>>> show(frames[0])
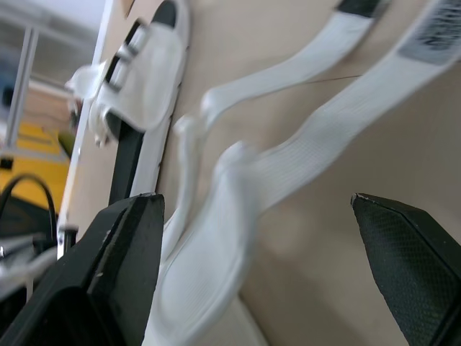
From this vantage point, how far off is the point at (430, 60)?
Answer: 0.102 metres
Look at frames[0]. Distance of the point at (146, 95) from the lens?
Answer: 0.249 metres
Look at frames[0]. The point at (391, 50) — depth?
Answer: 0.115 metres
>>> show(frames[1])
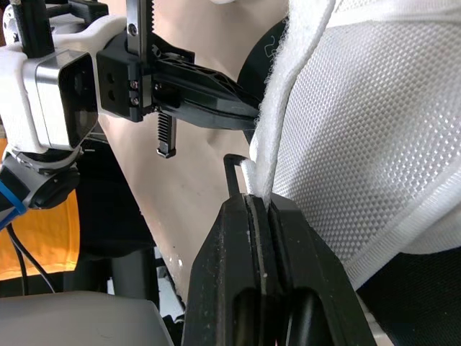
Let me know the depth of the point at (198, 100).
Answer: 0.154 metres
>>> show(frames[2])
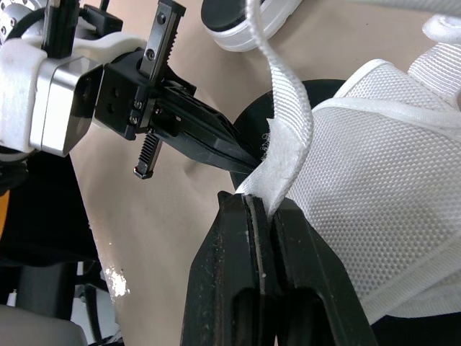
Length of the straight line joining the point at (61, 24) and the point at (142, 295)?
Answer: 0.201 metres
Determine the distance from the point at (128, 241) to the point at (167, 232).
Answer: 0.052 metres
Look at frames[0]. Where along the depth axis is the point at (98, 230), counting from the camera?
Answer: 0.066 metres
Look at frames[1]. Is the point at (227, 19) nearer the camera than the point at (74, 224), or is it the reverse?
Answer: the point at (227, 19)
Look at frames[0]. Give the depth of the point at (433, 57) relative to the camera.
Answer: 0.101 metres
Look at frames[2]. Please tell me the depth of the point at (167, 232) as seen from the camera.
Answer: 0.228 metres
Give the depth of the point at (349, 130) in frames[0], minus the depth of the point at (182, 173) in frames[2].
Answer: -0.116 metres
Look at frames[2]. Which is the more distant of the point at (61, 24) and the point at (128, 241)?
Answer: the point at (128, 241)
